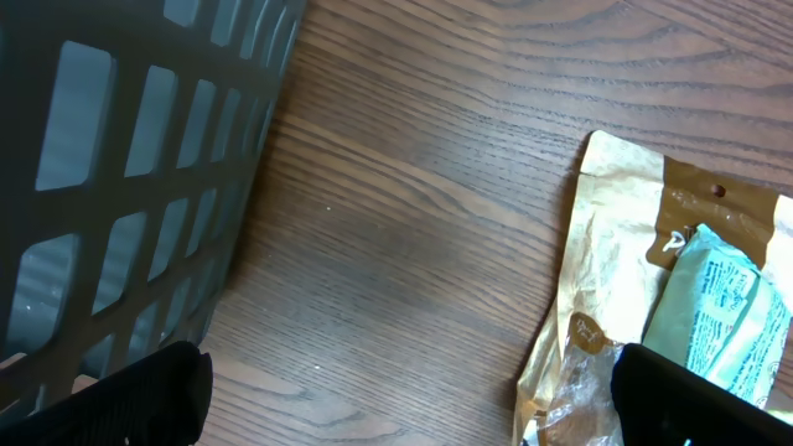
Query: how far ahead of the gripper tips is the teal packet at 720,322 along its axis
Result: 82 millimeters
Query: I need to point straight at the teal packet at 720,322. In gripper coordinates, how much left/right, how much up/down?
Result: right by 157 millimeters, down by 56 millimeters
